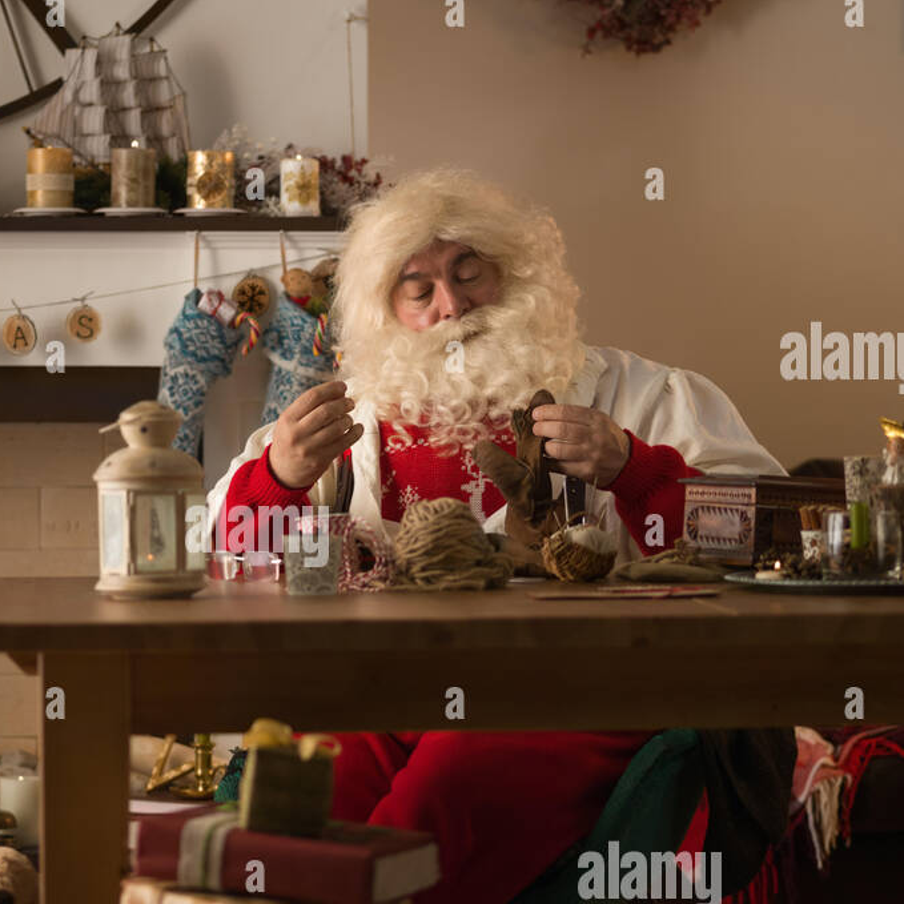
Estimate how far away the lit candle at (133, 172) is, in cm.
359.6
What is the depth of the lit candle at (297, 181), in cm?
362.5
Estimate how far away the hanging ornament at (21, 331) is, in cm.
360.4
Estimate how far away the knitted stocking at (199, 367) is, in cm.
355.3
